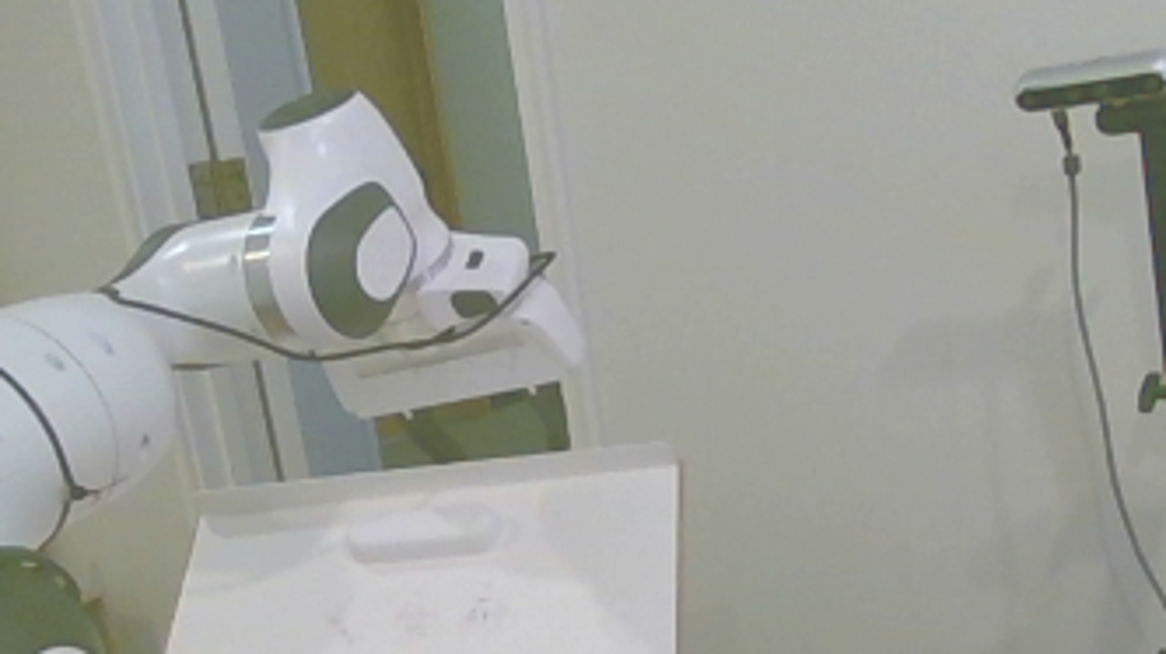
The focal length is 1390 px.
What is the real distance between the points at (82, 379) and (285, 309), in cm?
21.6
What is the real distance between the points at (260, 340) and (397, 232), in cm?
11.1
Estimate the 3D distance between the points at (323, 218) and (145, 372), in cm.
20.4
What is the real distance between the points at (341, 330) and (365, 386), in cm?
19.4
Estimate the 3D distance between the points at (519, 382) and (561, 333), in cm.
6.2
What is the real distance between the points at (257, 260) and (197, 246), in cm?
5.5
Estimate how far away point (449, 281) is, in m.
0.962
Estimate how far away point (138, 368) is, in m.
0.679
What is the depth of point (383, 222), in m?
0.874
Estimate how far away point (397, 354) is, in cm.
102.9
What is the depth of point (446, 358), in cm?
102.4
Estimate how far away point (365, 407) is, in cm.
106.8
